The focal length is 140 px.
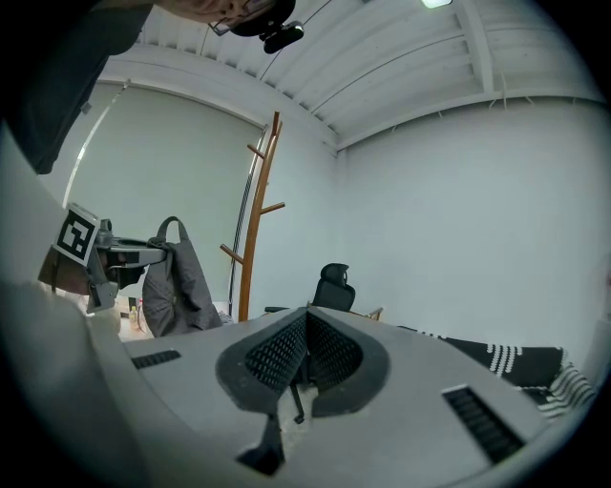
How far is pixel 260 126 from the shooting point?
1.445 m

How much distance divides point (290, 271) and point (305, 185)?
0.990 meters

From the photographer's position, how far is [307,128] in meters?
1.608

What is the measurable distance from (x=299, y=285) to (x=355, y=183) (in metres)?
1.438

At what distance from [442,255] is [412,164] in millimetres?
957

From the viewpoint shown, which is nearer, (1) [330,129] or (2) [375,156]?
(2) [375,156]

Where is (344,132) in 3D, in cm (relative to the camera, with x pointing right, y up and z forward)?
(51.1, 155.2, 177.4)

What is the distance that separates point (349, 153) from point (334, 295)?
76.23 inches

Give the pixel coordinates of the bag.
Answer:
(177,282)

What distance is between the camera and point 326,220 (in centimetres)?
182.2

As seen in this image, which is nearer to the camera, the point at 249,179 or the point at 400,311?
the point at 400,311

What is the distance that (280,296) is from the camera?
4.541 ft

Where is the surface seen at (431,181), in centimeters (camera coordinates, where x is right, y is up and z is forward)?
(115.2, 55.0, 105.3)

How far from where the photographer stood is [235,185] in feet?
4.391

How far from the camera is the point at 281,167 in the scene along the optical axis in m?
1.407

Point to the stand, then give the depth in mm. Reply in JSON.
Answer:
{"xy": [255, 220], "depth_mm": 453}

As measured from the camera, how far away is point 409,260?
1.152 meters

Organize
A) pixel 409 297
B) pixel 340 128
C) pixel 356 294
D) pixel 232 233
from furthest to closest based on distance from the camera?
pixel 340 128, pixel 356 294, pixel 232 233, pixel 409 297

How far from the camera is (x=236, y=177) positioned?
4.402ft
